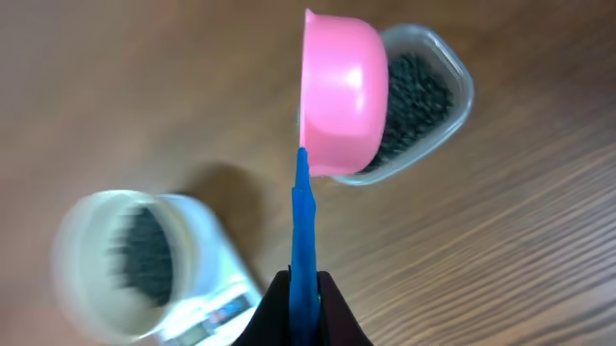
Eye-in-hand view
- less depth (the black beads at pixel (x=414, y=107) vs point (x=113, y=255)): black beads at pixel (x=414, y=107)
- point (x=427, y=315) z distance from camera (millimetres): 354
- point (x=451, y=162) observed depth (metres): 0.353
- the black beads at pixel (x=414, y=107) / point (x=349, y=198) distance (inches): 5.1
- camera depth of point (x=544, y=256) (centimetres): 32.5
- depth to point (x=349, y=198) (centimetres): 38.3
